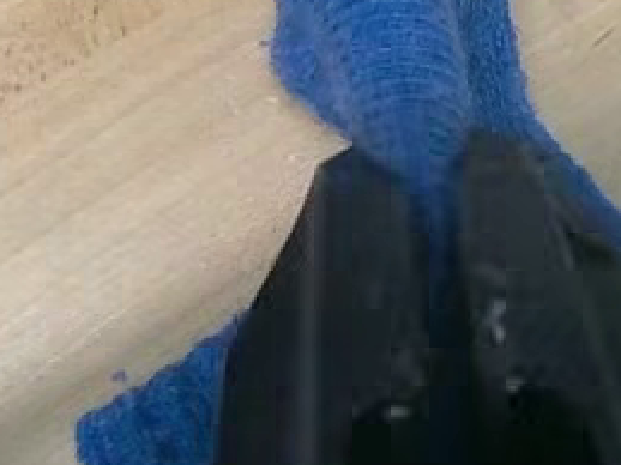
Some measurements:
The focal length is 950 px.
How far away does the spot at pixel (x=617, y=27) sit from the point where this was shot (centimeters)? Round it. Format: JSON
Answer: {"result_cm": 13}
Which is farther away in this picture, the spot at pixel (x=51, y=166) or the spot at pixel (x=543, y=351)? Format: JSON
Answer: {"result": "spot at pixel (x=51, y=166)"}
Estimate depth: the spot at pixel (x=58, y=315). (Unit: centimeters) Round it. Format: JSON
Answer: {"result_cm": 12}
